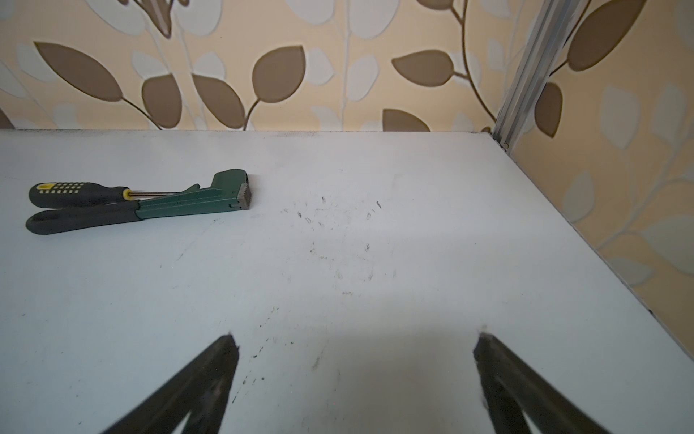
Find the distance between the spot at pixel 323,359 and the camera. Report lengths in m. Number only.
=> 0.182
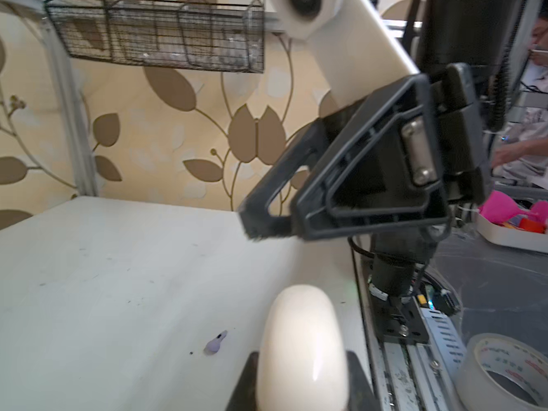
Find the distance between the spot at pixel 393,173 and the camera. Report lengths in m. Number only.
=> 0.127
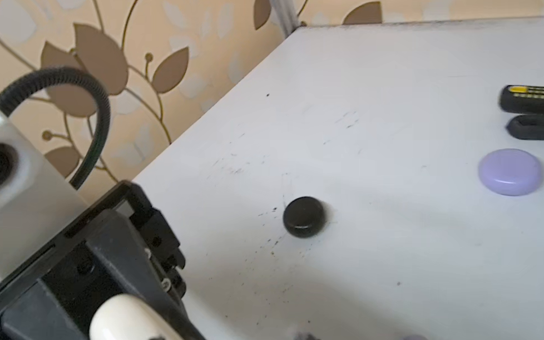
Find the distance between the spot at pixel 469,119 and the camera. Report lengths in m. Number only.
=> 0.476
